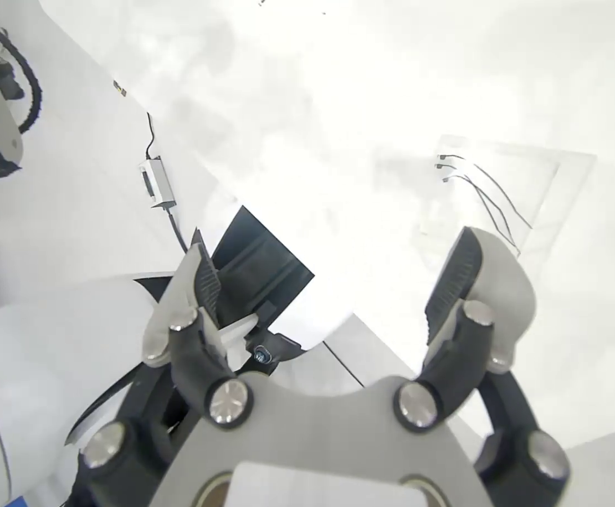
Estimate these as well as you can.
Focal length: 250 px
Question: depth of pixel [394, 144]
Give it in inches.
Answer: 8.9

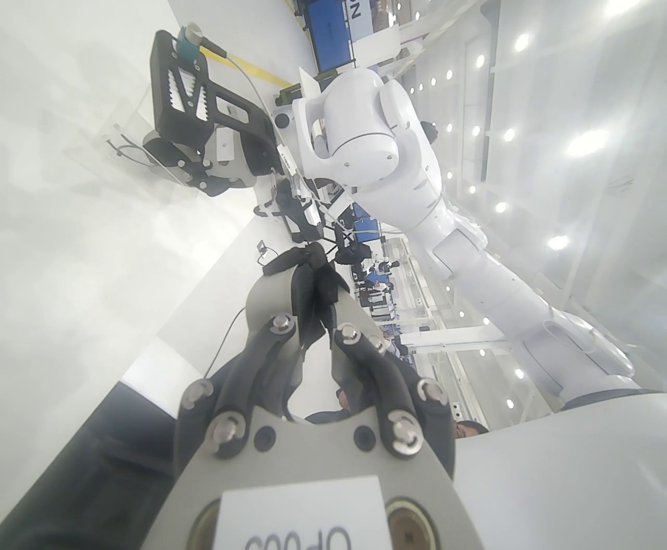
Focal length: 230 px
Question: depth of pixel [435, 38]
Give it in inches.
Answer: 204.1

